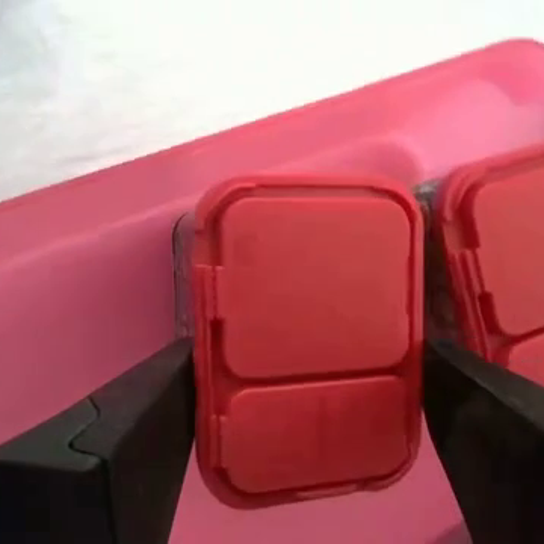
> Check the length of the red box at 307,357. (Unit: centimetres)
6.8 cm
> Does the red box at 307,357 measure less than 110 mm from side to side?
yes
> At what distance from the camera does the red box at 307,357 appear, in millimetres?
102 mm
